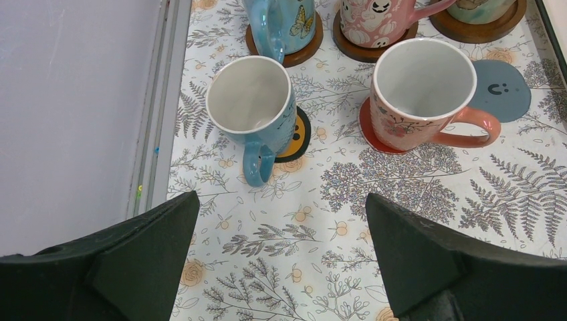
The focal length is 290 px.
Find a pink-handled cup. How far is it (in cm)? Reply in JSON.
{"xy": [421, 93], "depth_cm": 30.3}
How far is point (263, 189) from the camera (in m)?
0.342
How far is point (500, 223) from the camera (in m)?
0.288
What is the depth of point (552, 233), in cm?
27.7
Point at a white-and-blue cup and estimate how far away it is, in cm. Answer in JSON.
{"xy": [251, 107], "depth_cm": 34.1}
